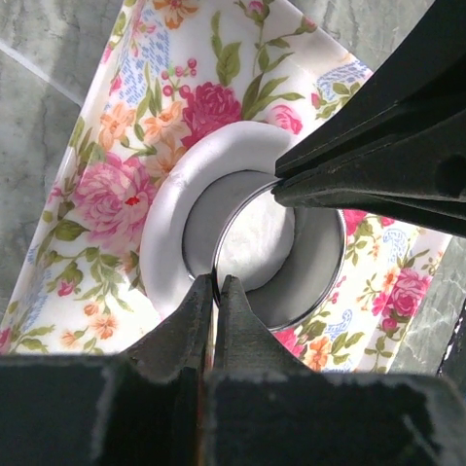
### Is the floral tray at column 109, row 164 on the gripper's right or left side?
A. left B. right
A

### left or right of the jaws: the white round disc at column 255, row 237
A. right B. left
A

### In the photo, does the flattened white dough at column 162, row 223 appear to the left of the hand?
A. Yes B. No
A

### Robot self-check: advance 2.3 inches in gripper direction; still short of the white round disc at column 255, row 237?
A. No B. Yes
A

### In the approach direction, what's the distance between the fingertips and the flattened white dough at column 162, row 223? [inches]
0.6 inches

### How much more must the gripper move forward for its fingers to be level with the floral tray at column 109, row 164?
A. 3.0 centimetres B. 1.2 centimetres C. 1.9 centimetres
A

